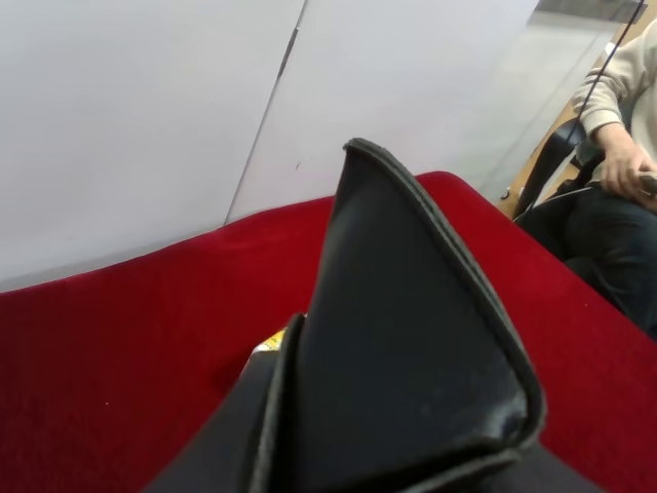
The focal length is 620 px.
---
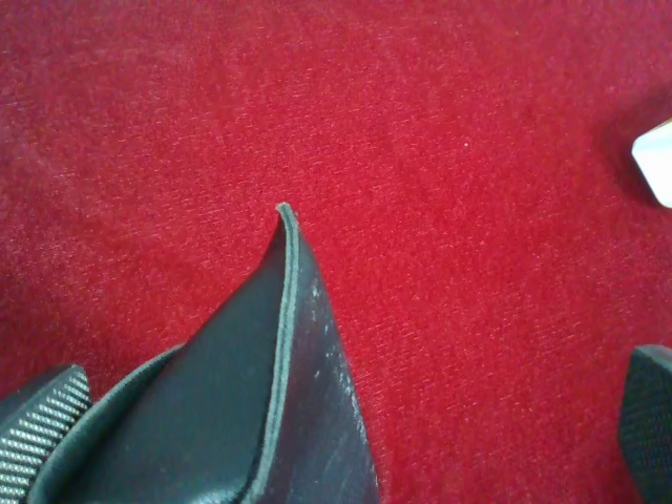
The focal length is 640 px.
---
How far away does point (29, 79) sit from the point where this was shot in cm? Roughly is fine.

25 centimetres

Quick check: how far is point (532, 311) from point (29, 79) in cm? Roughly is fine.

24 centimetres

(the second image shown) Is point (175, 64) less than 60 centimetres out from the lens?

Yes

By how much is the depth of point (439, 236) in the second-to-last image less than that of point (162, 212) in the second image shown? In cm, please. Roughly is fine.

16 centimetres

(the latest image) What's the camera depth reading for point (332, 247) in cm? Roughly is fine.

28 centimetres

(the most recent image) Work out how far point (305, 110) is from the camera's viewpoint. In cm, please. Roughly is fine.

29 centimetres

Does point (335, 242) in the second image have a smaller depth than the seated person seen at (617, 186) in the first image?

Yes

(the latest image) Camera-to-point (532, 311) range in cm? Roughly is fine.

31 centimetres

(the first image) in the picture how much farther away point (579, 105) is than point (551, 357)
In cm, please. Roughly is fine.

44 centimetres

